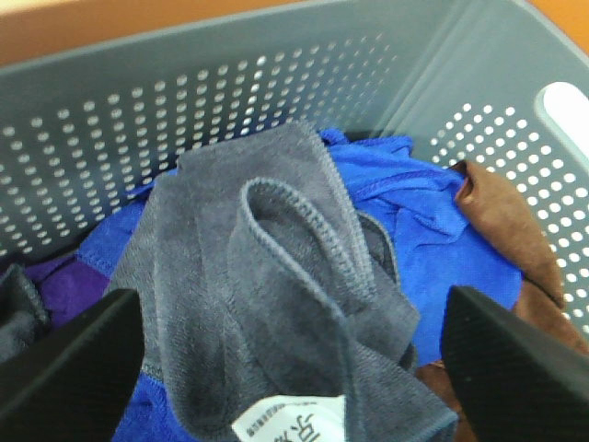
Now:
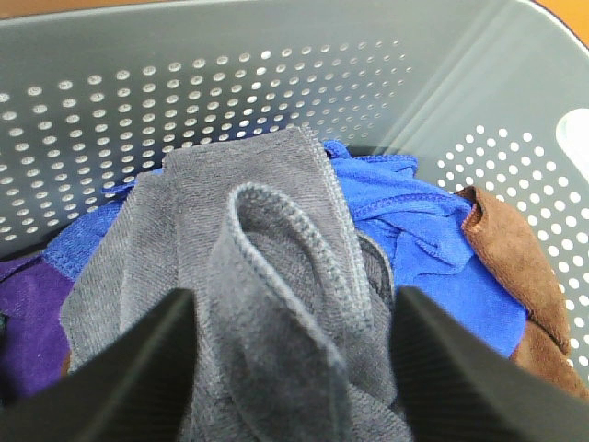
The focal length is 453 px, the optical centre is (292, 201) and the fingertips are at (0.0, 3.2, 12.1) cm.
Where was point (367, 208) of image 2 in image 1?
[367, 189]
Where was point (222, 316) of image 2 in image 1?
[244, 292]
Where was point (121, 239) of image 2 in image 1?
[147, 235]
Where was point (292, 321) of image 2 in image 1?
[302, 289]
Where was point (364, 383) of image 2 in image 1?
[374, 344]
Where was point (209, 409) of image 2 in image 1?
[239, 371]
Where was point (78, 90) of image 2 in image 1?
[99, 108]
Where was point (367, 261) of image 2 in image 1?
[369, 237]
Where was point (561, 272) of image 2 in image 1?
[551, 233]
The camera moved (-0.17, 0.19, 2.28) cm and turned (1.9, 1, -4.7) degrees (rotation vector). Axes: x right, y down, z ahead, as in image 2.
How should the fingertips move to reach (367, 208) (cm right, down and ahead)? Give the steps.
Same point in image 1: (367, 189)
Lens distortion: small
Corrected for the turn = (367, 189) rotated by (-1.9, -1, 4.7) degrees = (359, 210)
Disparity in x = 359 - 367 = -8 px, too small to triangulate
Depth by eye ≈ 26.8 cm
Right of the camera = (x - centre x) · depth / focal length = (367 - 292) · 26.8 / 453 = 4.4 cm
Down from the camera = (y - centre y) · depth / focal length = (208 - 201) · 26.8 / 453 = 0.4 cm
Offset = (right, down, depth) - fingertips = (4.4, 0.4, 26.8) - (0.0, 3.2, 12.1) = (4.4, -2.8, 14.7) cm
If I closed now, would that point be between the fingertips? no
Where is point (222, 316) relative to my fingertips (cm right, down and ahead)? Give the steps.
Same point in image 1: (244, 292)
Lens distortion: small, but the point shifts too little to triangulate reliably
Depth by eye ≈ 12.9 cm
Right of the camera = (x - centre x) · depth / focal length = (222 - 292) · 12.9 / 453 = -2.0 cm
Down from the camera = (y - centre y) · depth / focal length = (316 - 201) · 12.9 / 453 = 3.3 cm
Offset = (right, down, depth) - fingertips = (-2.0, 3.3, 12.9) - (0.0, 3.2, 12.1) = (-2.0, 0.1, 0.8) cm
If I closed now, would that point be between the fingertips? maybe
